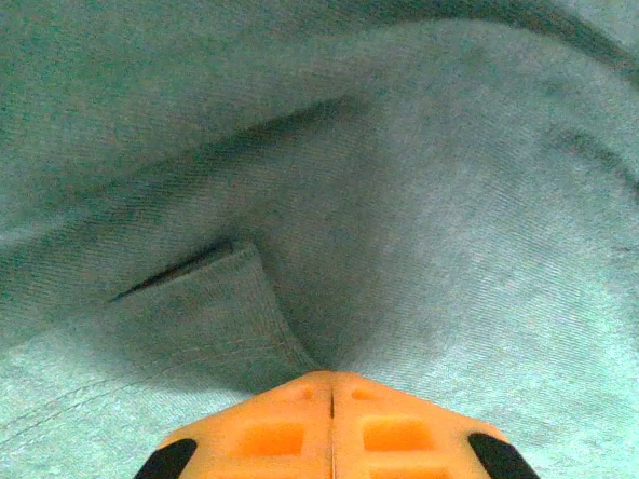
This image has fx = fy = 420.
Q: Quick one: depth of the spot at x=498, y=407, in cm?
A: It's 12 centimeters away.
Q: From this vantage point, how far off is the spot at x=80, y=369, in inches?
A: Close to 4 inches.
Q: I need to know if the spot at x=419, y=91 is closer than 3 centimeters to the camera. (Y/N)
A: N.
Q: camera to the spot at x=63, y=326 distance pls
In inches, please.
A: Its depth is about 3 inches.
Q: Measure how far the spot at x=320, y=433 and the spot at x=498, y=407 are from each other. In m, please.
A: About 0.07 meters, straight-line.
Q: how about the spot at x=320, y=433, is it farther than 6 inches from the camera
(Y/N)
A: N.
